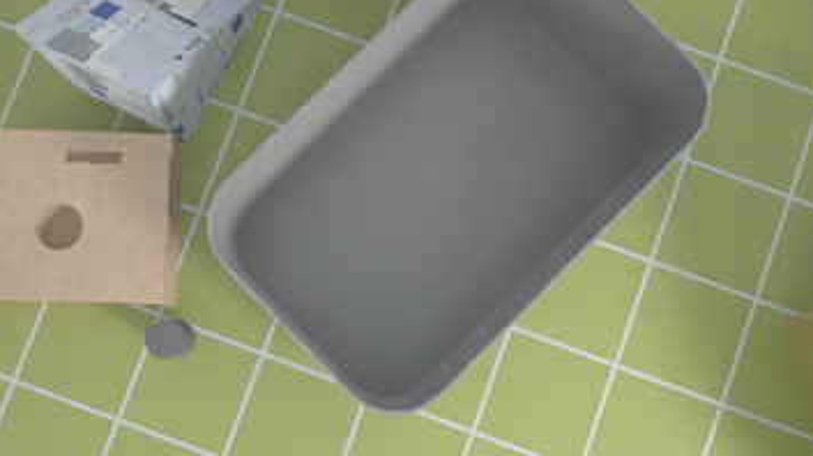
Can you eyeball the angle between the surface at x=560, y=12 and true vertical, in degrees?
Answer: 0°.
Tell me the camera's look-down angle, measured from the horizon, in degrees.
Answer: 81°.
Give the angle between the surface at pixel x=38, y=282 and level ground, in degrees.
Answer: 0°.
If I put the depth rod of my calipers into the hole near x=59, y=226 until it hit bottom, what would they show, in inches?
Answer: 0.5 in.
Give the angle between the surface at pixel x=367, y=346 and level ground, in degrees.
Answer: 0°.
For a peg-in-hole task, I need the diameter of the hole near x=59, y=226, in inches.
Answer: 0.8 in.
